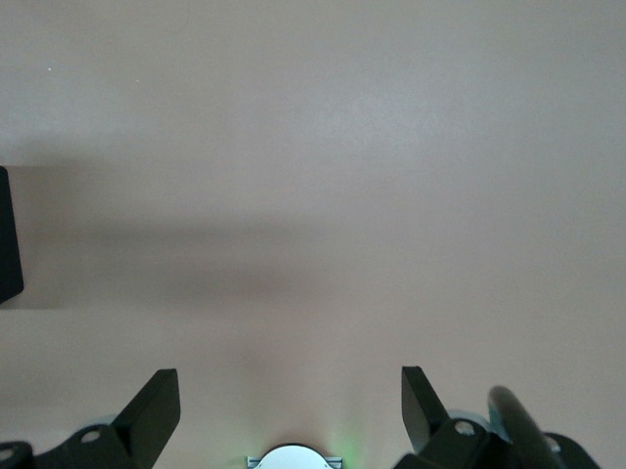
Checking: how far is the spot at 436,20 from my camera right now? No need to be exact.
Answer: Maybe 588 mm.
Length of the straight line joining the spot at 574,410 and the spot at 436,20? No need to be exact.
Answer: Around 746 mm, point to point.
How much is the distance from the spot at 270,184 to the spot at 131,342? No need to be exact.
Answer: Around 391 mm, point to point.
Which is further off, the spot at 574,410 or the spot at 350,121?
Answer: Probably the spot at 574,410.
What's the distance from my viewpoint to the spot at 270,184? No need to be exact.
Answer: I'd say 637 mm.
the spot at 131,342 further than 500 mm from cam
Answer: yep
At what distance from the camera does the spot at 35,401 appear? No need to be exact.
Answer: About 716 mm.
